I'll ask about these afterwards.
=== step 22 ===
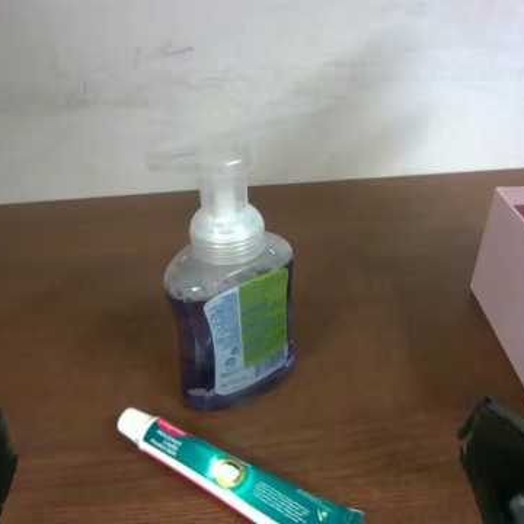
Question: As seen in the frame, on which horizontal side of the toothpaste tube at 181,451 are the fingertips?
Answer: right

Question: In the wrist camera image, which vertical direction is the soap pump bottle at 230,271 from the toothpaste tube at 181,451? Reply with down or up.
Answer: up

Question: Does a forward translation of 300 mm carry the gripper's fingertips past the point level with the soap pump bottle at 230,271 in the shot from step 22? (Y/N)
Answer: Y

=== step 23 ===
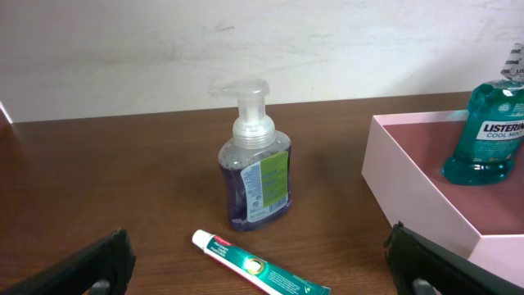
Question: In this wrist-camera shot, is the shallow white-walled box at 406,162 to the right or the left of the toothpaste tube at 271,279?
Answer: right

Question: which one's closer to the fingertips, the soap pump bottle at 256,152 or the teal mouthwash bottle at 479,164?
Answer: the soap pump bottle

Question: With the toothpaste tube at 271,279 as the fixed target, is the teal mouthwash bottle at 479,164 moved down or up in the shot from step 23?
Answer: down

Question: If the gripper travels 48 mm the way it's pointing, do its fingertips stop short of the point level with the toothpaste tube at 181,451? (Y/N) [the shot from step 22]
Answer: Y

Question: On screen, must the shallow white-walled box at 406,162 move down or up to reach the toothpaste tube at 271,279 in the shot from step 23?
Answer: down

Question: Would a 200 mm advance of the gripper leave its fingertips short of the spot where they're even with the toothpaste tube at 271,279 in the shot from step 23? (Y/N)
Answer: N

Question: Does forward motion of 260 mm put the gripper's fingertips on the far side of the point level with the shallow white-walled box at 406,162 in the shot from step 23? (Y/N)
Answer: Y

